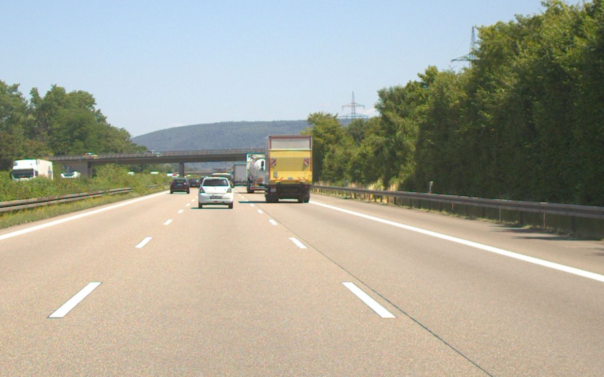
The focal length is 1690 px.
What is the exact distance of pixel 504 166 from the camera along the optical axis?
256ft

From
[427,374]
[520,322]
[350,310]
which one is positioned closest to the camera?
[427,374]

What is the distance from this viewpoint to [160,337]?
52.0 ft

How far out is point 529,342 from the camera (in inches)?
621

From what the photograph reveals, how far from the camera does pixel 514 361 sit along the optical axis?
14.1 m

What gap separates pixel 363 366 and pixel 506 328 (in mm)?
3893

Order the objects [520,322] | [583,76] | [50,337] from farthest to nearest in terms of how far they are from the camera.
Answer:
[583,76], [520,322], [50,337]

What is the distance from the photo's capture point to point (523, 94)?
6917 centimetres

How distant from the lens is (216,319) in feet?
58.8

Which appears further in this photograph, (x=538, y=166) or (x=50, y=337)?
(x=538, y=166)

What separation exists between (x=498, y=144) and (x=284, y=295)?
5664cm

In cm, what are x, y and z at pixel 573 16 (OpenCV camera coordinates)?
(1050, -663, 6605)

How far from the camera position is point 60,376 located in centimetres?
1270

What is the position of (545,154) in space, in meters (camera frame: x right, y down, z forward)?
(9.57, -1.32, 66.84)

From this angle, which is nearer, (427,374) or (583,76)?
(427,374)

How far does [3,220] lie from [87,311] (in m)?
28.1

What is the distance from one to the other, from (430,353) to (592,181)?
43.7m

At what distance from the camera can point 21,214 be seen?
5048cm

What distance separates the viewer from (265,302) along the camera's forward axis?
20.1 metres

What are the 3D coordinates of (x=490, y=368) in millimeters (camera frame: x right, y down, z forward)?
(1491, 1421, 13497)

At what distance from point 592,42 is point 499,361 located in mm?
42002

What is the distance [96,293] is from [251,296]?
2.07 metres

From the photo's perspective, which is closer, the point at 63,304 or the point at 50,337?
the point at 50,337
